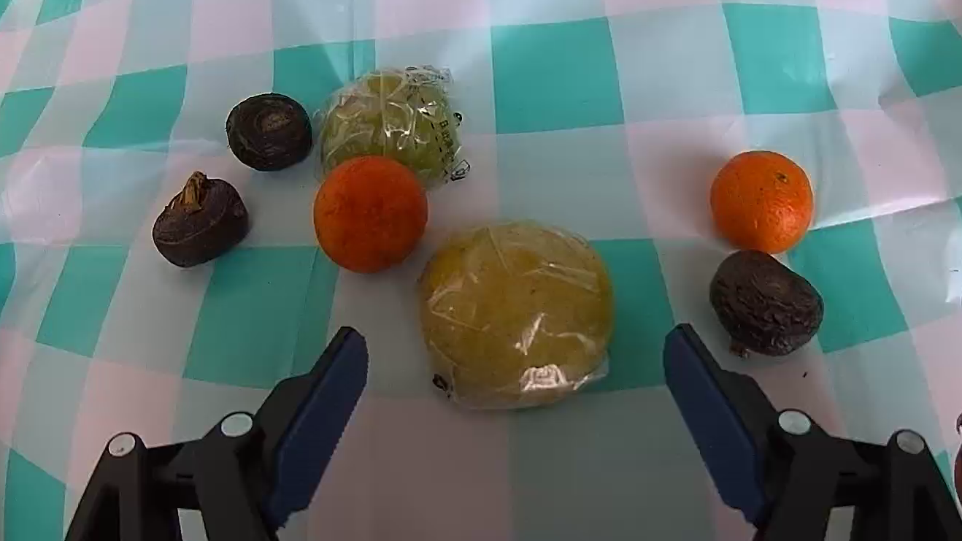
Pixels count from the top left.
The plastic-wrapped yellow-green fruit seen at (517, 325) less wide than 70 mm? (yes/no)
Yes.
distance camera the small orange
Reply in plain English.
It's about 132 mm away.
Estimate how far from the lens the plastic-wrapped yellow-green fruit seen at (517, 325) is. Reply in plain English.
I'd estimate 114 mm.
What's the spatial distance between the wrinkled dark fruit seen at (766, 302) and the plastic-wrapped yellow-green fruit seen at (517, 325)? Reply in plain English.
I'd say 76 mm.
